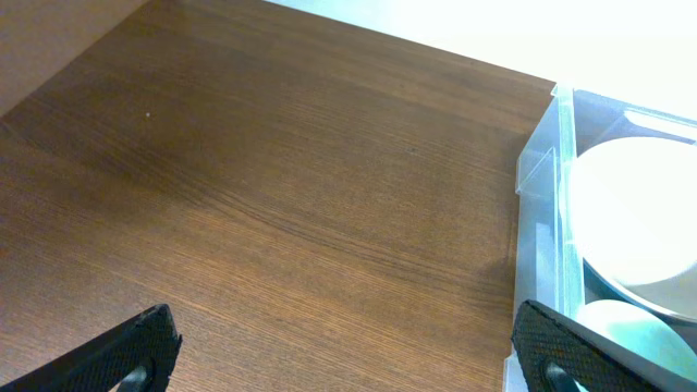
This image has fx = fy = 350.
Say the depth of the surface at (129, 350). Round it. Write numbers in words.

Seven centimetres.

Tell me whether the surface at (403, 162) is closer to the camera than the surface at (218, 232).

No.

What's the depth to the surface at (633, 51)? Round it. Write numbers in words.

Fifty-one centimetres.

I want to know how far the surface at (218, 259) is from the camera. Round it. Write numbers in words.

Thirty-eight centimetres.

